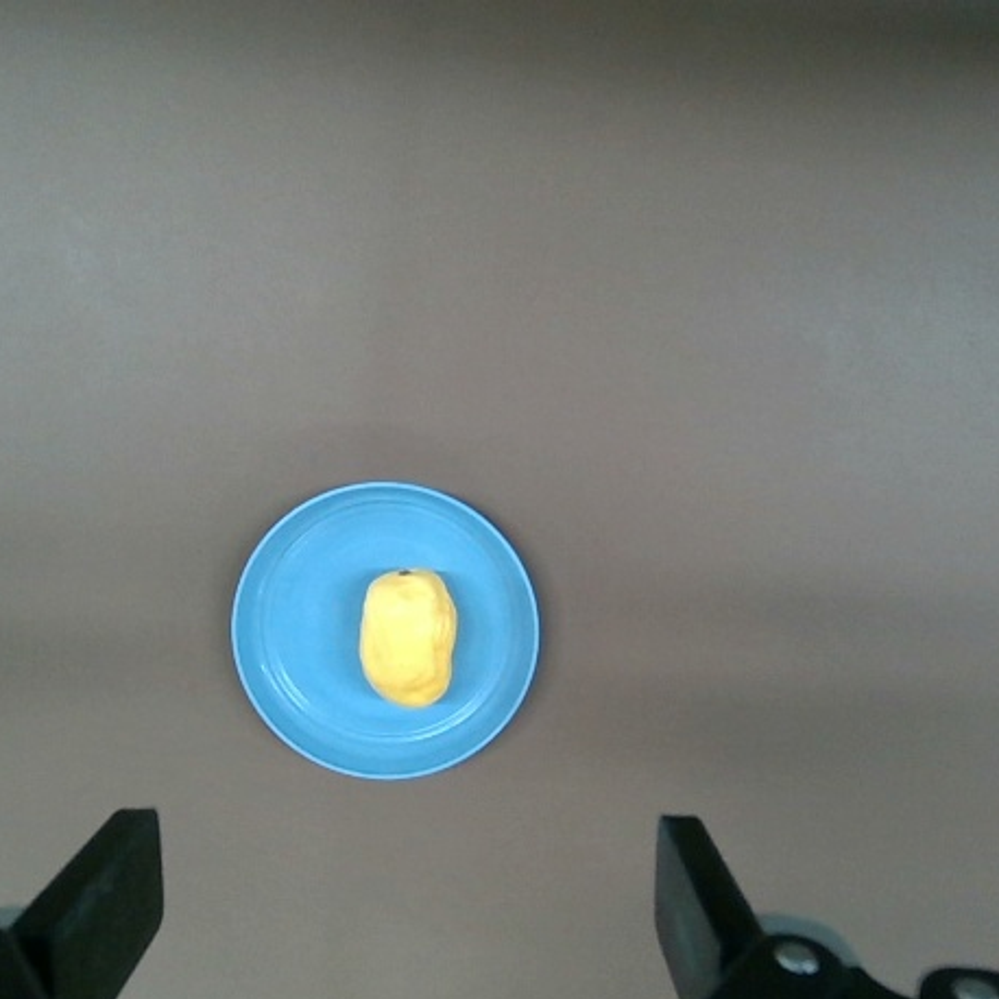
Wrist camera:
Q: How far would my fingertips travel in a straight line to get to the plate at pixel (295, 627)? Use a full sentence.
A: From the fingertips, the distance to the plate at pixel (295, 627) comes to 0.411 m.
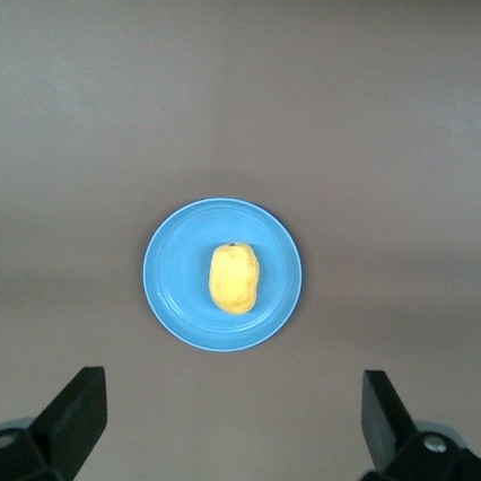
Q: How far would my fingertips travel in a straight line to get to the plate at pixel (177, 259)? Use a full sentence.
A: From the fingertips, the distance to the plate at pixel (177, 259) comes to 0.409 m.
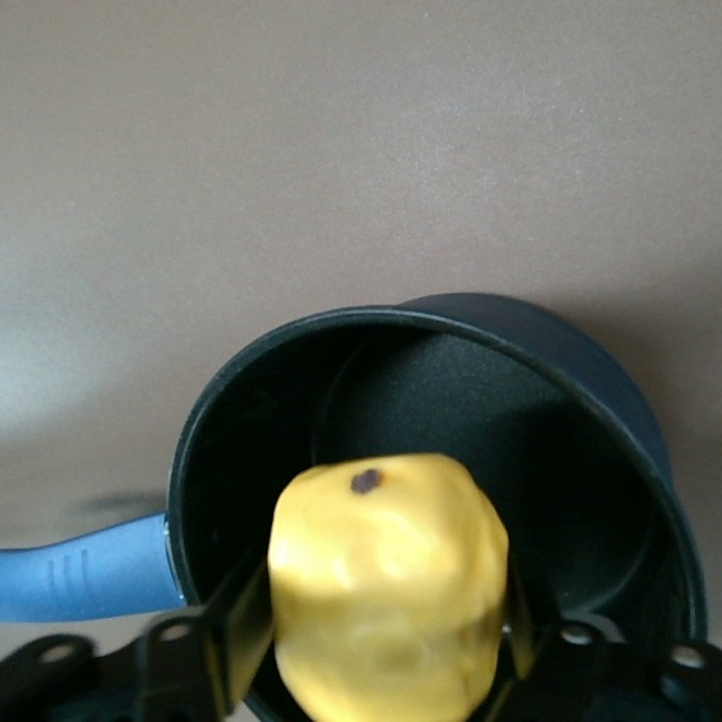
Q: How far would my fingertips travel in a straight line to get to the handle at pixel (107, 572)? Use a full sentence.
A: From the fingertips, the distance to the handle at pixel (107, 572) comes to 0.170 m.
